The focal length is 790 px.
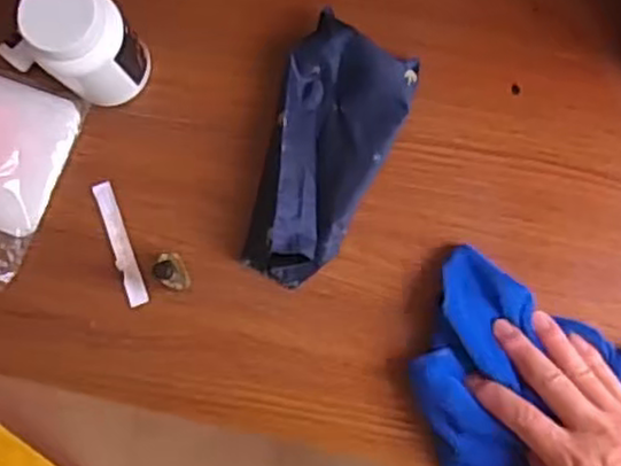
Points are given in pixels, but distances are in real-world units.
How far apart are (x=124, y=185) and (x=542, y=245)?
298 millimetres

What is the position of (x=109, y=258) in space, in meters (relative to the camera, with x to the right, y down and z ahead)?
(-0.140, 0.017, 0.561)

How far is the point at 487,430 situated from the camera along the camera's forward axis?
0.513m

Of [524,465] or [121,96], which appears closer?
[524,465]

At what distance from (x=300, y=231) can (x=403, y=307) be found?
0.090 metres

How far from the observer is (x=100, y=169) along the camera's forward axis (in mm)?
570

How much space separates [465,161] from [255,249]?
16.0 centimetres

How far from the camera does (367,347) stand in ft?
1.797

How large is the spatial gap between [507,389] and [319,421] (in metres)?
0.126

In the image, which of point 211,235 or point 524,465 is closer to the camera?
point 524,465

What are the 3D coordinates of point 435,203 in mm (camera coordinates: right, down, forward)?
(88, -21, 553)

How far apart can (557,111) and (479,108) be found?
55mm

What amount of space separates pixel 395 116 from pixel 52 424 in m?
0.933

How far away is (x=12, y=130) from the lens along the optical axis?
562mm

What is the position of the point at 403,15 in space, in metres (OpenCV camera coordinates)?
(0.068, -0.159, 0.564)

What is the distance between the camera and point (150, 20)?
55.9cm

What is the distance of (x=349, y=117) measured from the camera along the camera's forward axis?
549 millimetres

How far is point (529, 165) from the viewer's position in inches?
21.80

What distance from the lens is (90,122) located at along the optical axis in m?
0.570

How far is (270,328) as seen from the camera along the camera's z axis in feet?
1.807

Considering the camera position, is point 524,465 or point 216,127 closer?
point 524,465
